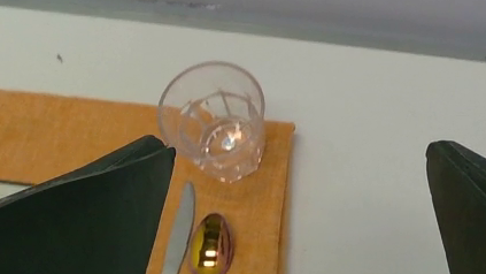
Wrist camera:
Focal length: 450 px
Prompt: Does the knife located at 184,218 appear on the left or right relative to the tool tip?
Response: Left

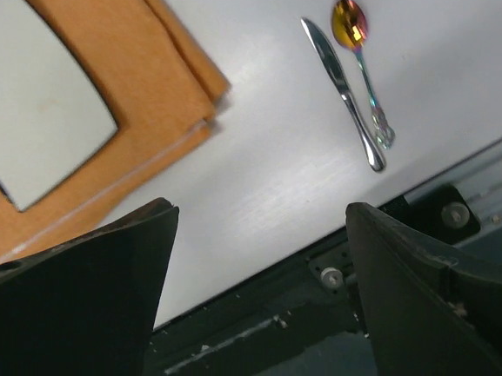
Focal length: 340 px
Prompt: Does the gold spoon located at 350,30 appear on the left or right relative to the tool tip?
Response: Right

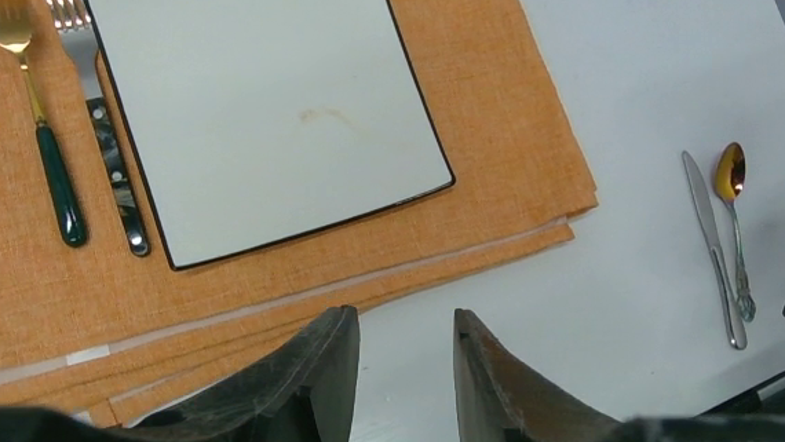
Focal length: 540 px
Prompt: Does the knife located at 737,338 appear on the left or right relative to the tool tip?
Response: Right

